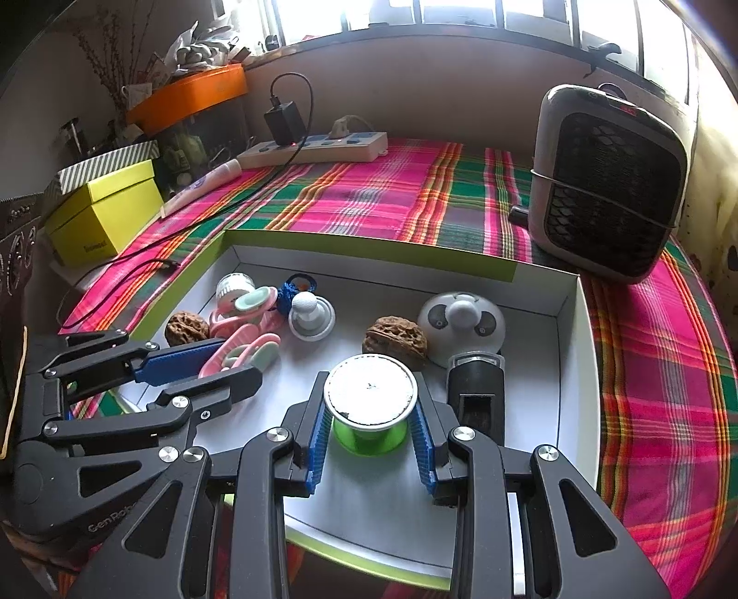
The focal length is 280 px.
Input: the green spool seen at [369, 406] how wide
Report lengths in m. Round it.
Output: 0.03 m
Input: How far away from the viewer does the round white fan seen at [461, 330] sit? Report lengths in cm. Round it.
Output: 13 cm
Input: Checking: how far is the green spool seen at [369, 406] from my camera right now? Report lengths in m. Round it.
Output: 0.09 m
